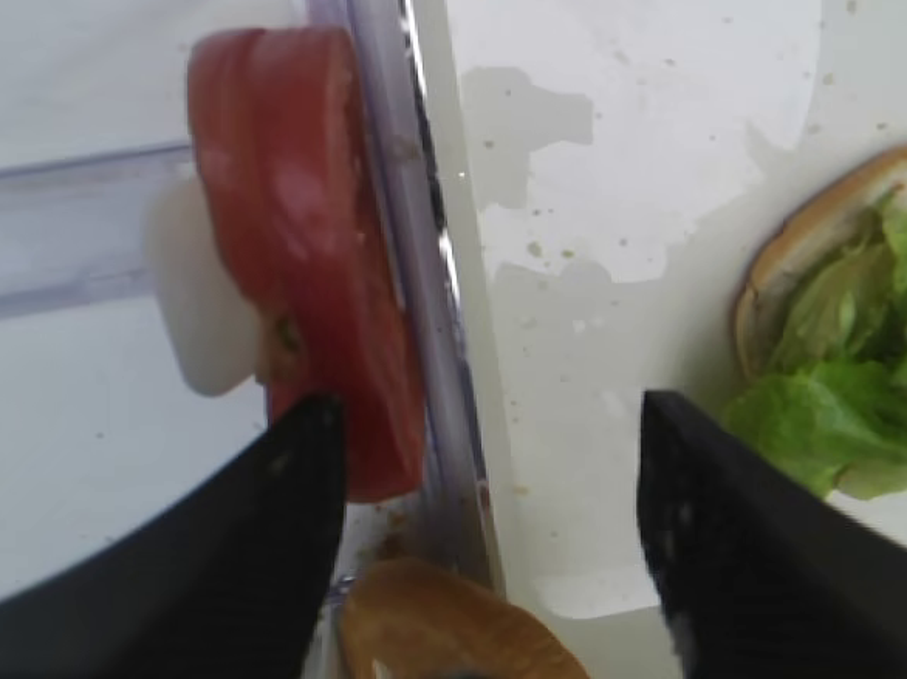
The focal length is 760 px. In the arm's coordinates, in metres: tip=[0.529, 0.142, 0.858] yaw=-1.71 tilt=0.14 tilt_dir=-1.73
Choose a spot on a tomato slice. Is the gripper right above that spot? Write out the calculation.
Tomato slice: at (274, 95)
Where the gripper would land: (447, 272)
Gap right in the image: about -0.031 m
Gap up in the image: about 0.053 m
Image right, in the arm's axes = (cos(yaw), sin(yaw)) = (cos(-1.71), sin(-1.71)) = (-0.139, -0.990)
Image up, in the arm's axes = (-sin(yaw), cos(yaw)) = (0.990, -0.139)
Move = gap right * image right + gap up * image up = -0.031 * (-0.139, -0.990) + 0.053 * (0.990, -0.139) = (0.057, 0.023) m
New position = tip + move = (0.529, 0.142) + (0.057, 0.023) = (0.586, 0.165) m
Distance to move = sqrt(0.057^2 + 0.023^2) = 0.061 m
Lined up (within 0.02 m)? 0.061 >= 0.02, so no
